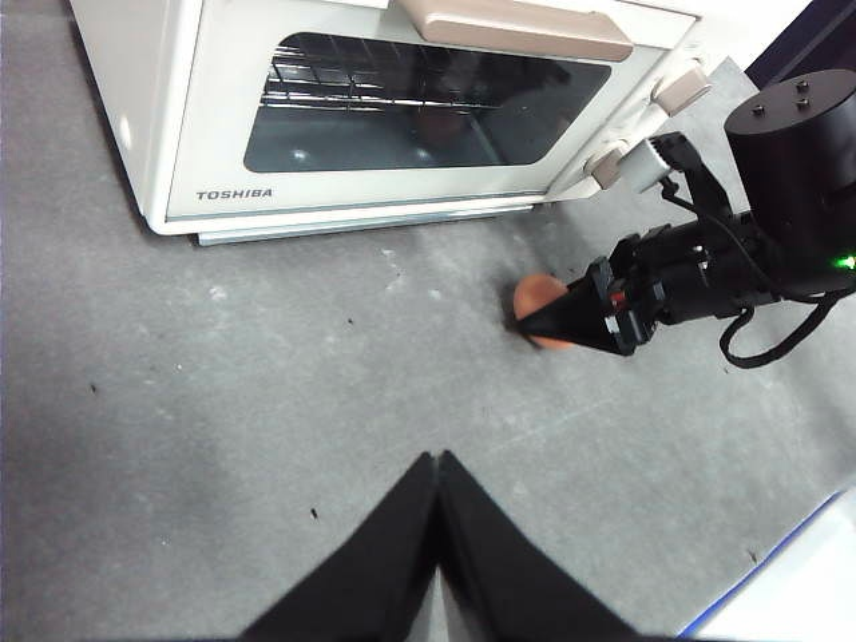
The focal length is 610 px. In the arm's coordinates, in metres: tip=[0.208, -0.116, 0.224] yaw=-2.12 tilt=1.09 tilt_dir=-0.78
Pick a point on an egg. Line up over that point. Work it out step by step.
Egg: pixel (534, 298)
Where the gripper would land: below the image
Offset right in the image ≈ 0.149 m
Offset up in the image ≈ 0.234 m
Image right, in the arm's axes = (cos(yaw), sin(yaw)) = (cos(-2.12), sin(-2.12)) = (-0.522, -0.853)
Image up, in the arm's axes = (-sin(yaw), cos(yaw)) = (0.853, -0.522)
Move = offset right × image right + offset up × image up = 0.149 × (-0.522, -0.853) + 0.234 × (0.853, -0.522) = (0.122, -0.249) m
Goal = tip + move = (0.208, -0.116) + (0.122, -0.249) = (0.330, -0.365) m
Length of the move = √(0.122² + (-0.249)²) = 0.277 m
Lined up already (within 0.02 m)? 0.277 ≥ 0.02, so no
